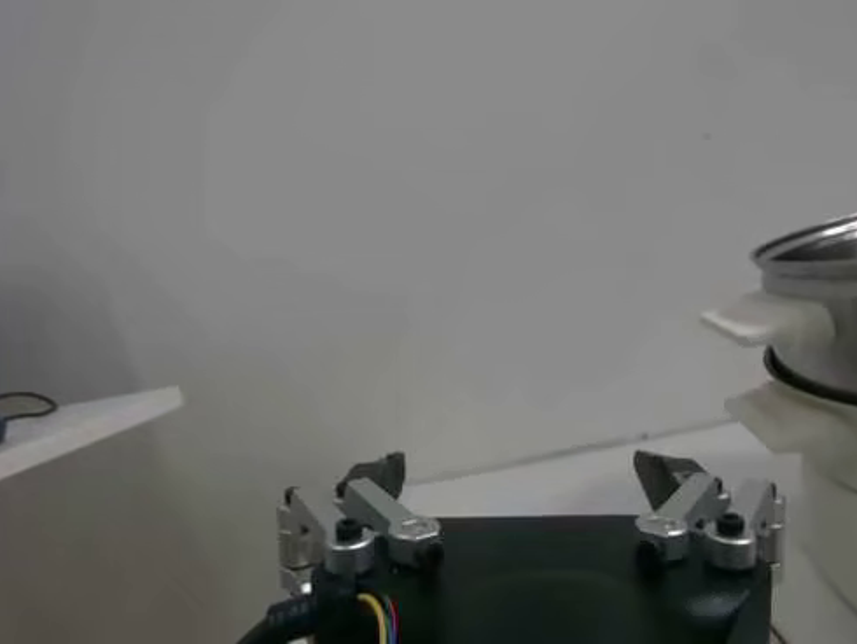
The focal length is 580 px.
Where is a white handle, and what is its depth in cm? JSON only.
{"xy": [763, 319], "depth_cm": 30.9}
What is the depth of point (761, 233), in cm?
63.5
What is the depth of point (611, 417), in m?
0.690
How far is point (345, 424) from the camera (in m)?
0.730
